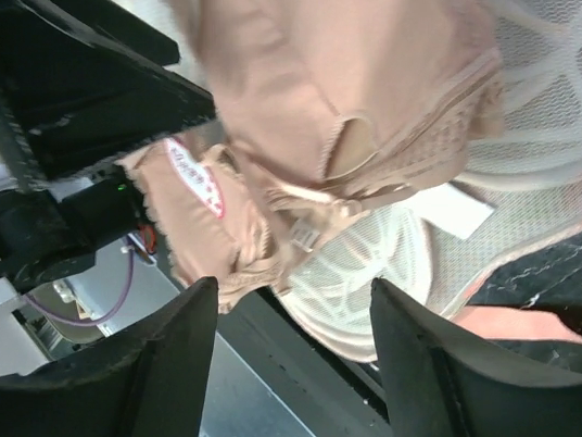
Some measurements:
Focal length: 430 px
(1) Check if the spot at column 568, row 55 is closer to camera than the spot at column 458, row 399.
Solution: nope
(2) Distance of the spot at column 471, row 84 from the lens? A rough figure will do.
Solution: 149 mm
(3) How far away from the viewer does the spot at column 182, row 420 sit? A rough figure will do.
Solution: 102 mm
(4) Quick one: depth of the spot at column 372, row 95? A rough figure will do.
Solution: 173 mm
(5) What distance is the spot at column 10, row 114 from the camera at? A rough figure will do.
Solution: 150 mm
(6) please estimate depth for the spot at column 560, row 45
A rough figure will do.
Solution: 153 mm
